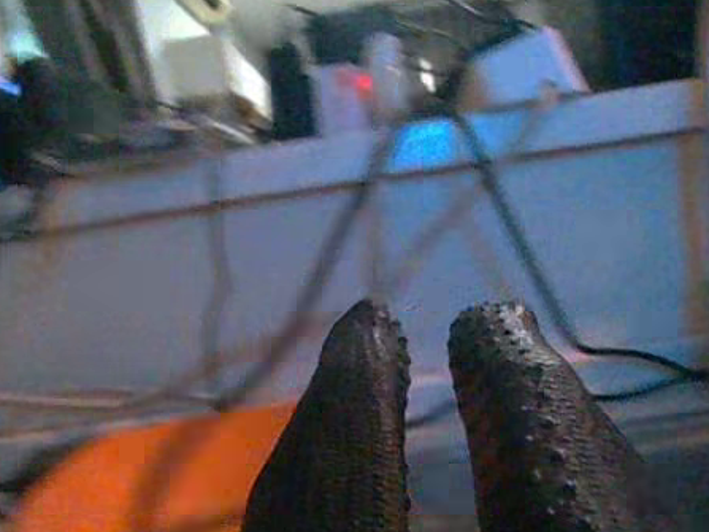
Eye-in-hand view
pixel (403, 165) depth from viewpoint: 47 cm
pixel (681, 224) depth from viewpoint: 48 cm
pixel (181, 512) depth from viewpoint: 38 cm
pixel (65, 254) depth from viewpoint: 50 cm
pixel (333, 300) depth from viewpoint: 49 cm
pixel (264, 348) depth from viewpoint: 49 cm
